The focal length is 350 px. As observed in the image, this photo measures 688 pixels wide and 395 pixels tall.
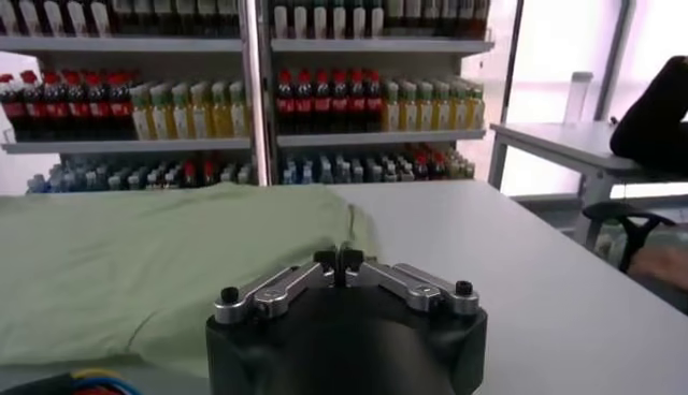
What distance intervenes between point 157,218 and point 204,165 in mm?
974

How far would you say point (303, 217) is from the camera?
52.4cm

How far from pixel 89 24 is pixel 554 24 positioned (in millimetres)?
2184

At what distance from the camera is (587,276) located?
0.387m

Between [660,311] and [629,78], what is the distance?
2364 millimetres

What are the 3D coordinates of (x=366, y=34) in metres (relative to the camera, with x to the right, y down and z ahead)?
(0.073, -0.649, 1.388)

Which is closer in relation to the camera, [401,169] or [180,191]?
[180,191]

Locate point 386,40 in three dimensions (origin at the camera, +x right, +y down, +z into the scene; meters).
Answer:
(0.149, -0.609, 1.346)

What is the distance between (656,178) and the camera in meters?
0.826

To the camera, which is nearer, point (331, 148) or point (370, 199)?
point (370, 199)

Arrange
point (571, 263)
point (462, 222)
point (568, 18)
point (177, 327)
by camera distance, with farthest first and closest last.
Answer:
point (568, 18), point (462, 222), point (571, 263), point (177, 327)

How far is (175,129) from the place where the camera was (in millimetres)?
1368

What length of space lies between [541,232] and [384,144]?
1.266 meters

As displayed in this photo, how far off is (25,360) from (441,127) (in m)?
1.434

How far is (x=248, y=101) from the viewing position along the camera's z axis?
124.9cm

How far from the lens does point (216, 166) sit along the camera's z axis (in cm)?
147.2

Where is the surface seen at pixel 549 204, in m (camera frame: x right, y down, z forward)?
(1.344, 0.037, 2.326)

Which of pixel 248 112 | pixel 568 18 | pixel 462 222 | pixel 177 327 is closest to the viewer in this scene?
pixel 177 327

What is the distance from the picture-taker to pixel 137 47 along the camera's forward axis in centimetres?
122.8

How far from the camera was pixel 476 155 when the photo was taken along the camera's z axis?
1.947 metres

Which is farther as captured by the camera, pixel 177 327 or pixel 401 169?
pixel 401 169

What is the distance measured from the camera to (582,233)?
95.3 centimetres

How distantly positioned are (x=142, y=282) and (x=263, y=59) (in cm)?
105.0
